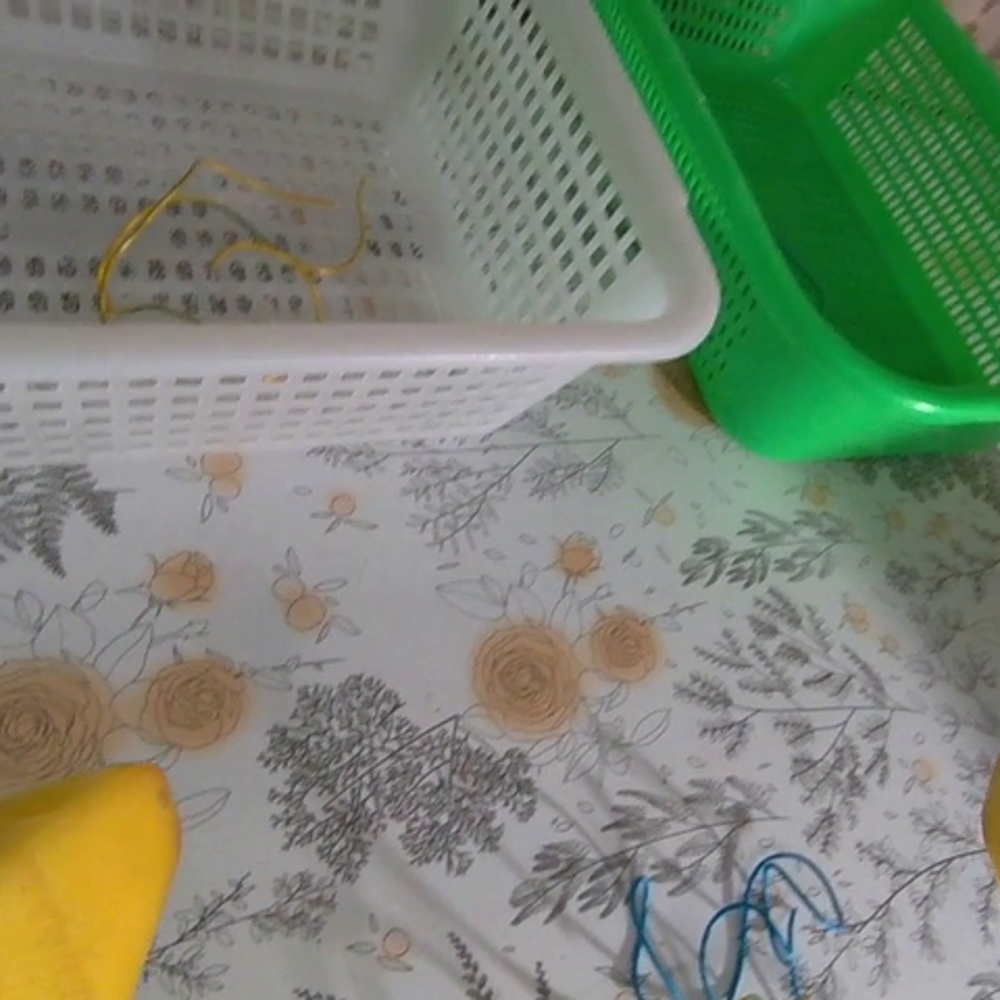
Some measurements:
> Tell me whether the white basket at pixel x=536, y=255 is left or right of the end effector.
Left.
> Still short of the white basket at pixel x=536, y=255 after the jaws advance 200 millimetres straight ahead? (Y/N)
Y.
